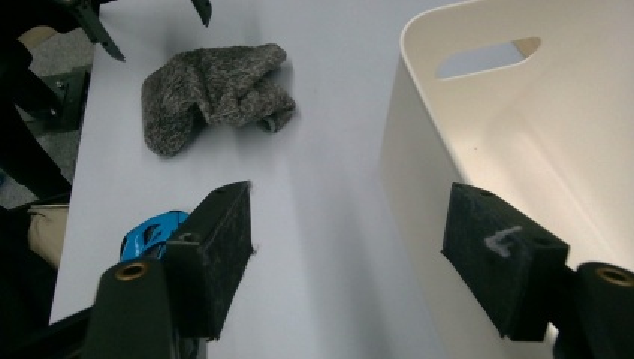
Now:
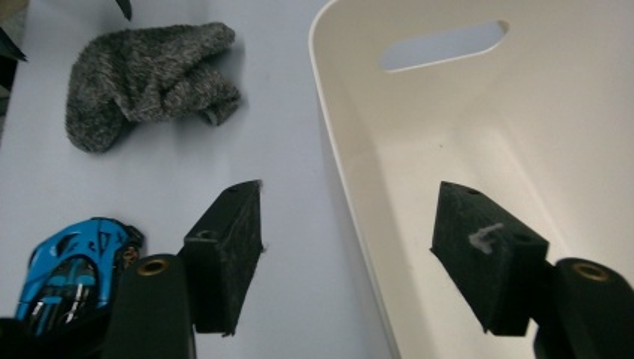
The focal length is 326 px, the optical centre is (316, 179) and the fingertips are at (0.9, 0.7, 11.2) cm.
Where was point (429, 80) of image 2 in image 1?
[472, 88]
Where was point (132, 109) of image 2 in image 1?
[212, 114]
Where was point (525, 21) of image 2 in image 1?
[554, 36]
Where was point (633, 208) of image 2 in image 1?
out of view
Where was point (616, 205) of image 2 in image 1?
out of view
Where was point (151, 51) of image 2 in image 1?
[226, 66]
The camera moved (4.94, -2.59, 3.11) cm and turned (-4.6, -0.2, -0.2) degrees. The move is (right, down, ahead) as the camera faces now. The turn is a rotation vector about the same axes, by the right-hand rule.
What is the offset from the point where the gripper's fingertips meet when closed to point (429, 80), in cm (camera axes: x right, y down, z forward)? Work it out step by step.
Same point in image 1: (472, 88)
Lens distortion: small
Without the rotation = (472, 88) rotated by (4.6, 0.2, 0.2) degrees = (478, 59)
Shift in x = 478 − 429 = 49 px
Pixels from centre = 478 − 316 = 162 px
Depth = (focal length × move right − pixels from centre × move ahead) ÷ shift = (326 × 4.94 − 162 × 3.11) ÷ 49 = (1610.44 − 503.82) ÷ 49 = 1106.62 ÷ 49 = 22.6 cm
Right of the camera = (x − centre x) × depth ÷ focal length = (429 − 316) × 22.6 ÷ 326 = 7.8 cm
Down from the camera = (y − centre y) × depth ÷ focal length = (80 − 179) × 22.6 ÷ 326 = -6.9 cm
From the fingertips = (right, down, depth) − fingertips = (7.8, -6.9, 22.6) − (0.9, 0.7, 11.2) = (6.9, -7.6, 11.4) cm
Would the fingertips close on that exact spot? no
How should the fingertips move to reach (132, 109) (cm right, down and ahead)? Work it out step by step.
Same point in image 1: (212, 114)
Lens distortion: small
Without the rotation = (212, 114) rotated by (4.6, 0.2, 0.2) degrees = (212, 86)
Shift in x = 212 − 132 = 80 px
Pixels from centre = 212 − 316 = -104 px
Depth = (focal length × move right − pixels from centre × move ahead) ÷ shift = (326 × 4.94 − (-104) × 3.11) ÷ 80 = (1610.44 − (-323.44)) ÷ 80 = 1933.88 ÷ 80 = 24.2 cm
Right of the camera = (x − centre x) × depth ÷ focal length = (132 − 316) × 24.2 ÷ 326 = -13.7 cm
Down from the camera = (y − centre y) × depth ÷ focal length = (109 − 179) × 24.2 ÷ 326 = -5.2 cm
From the fingertips = (right, down, depth) − fingertips = (-13.7, -5.2, 24.2) − (0.9, 0.7, 11.2) = (-14.6, -5.9, 13.0) cm
Would the fingertips close on that exact spot? no
